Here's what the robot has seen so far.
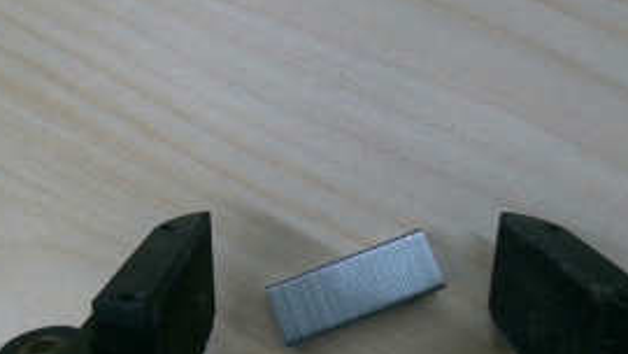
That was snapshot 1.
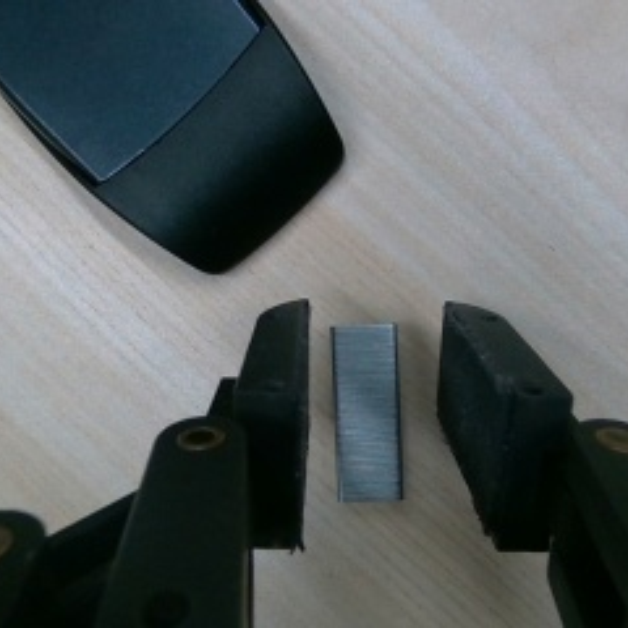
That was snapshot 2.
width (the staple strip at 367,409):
1 cm
